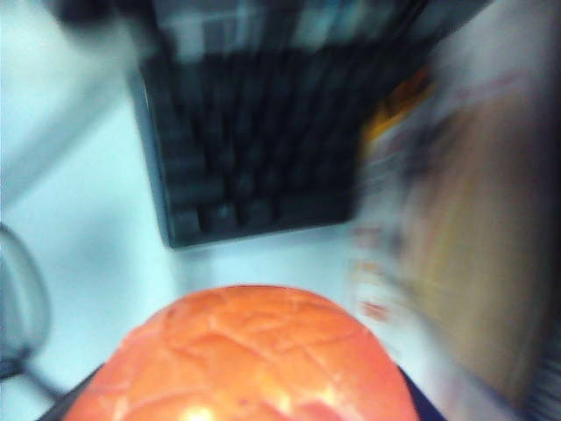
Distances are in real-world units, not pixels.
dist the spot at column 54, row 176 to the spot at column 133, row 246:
7 centimeters
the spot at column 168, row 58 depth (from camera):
26 centimeters
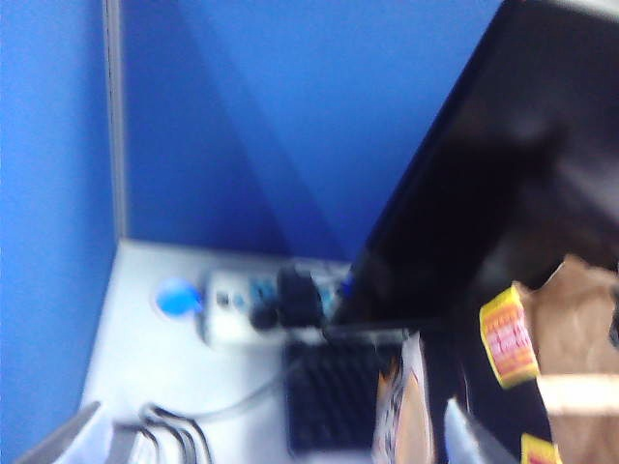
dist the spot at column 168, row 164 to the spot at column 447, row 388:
40 centimeters
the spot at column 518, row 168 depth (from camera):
35 centimeters
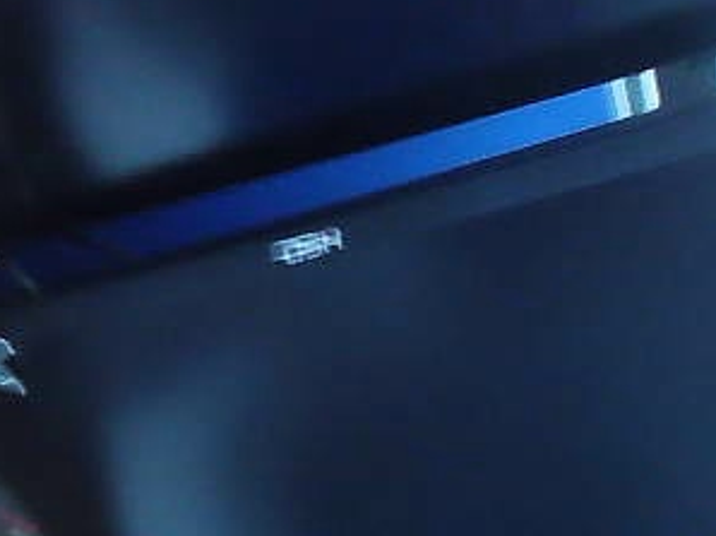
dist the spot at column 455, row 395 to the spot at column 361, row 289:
6 centimeters
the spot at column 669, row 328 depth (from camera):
44 centimeters
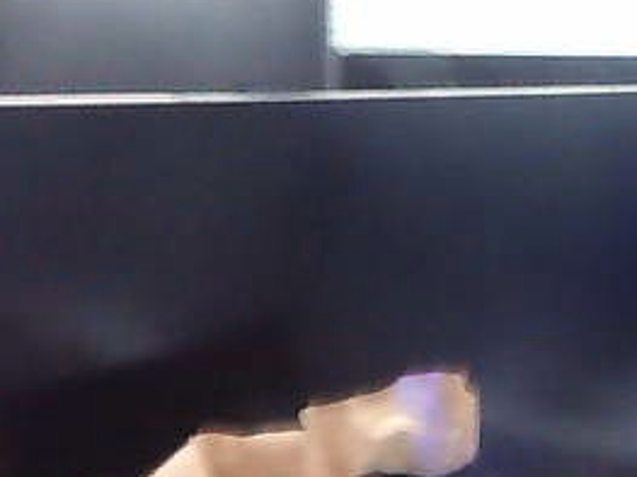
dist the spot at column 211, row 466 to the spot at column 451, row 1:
189 centimeters
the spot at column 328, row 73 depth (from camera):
85 centimeters
